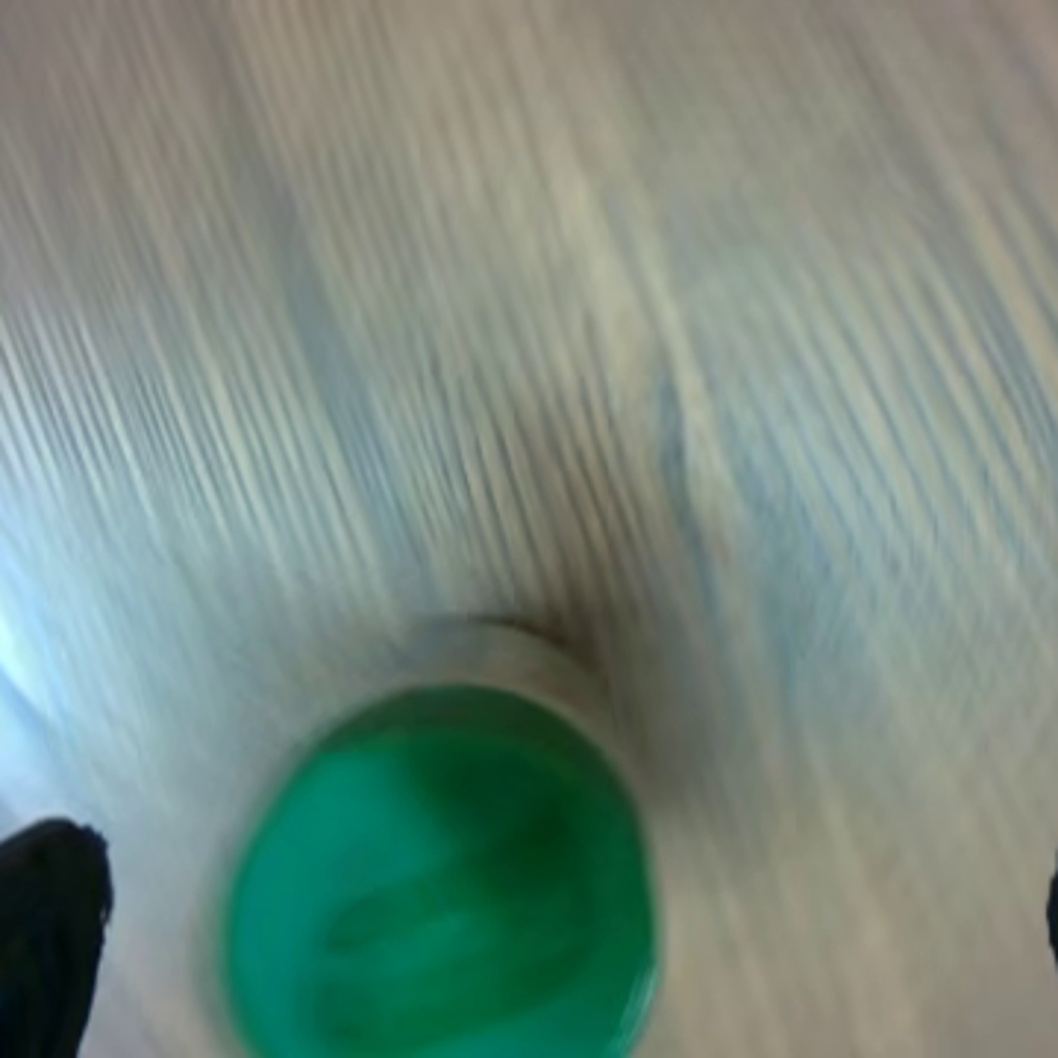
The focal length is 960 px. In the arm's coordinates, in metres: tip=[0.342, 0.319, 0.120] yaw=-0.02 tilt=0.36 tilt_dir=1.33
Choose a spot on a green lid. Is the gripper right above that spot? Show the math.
Green lid: pixel (415, 806)
Spot straight below the gripper: (557, 632)
Offset right in the picture ≈ -0.023 m
Offset up in the picture ≈ -0.009 m
Picture right, in the arm's axes = (cos(yaw), sin(yaw)) = (cos(-0.02), sin(-0.02)) = (1.000, -0.020)
Picture up, in the arm's axes = (-sin(yaw), cos(yaw)) = (0.020, 1.000)
Move = offset right × picture right + offset up × picture up = -0.023 × (1.000, -0.020) + (-0.009) × (0.020, 1.000) = (-0.023, -0.009) m
New position = tip + move = (0.342, 0.319) + (-0.023, -0.009) = (0.319, 0.310) m
Distance to move = √((-0.023)² + (-0.009)²) = 0.025 m
Lined up (within 0.02 m)? 0.025 ≥ 0.02, so no
